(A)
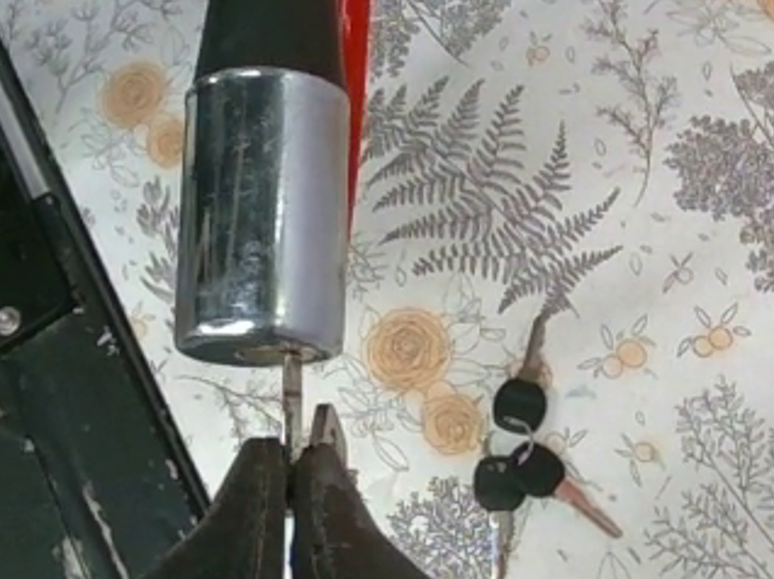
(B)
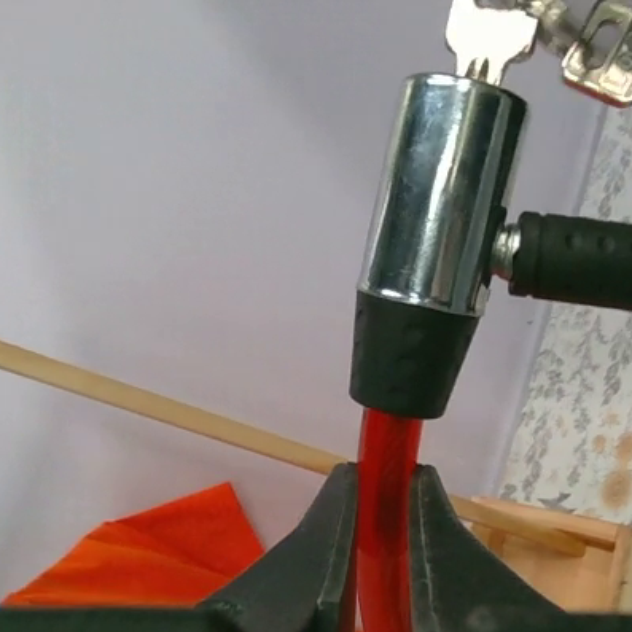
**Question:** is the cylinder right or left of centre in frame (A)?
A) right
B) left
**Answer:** B

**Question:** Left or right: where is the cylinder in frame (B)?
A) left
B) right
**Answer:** B

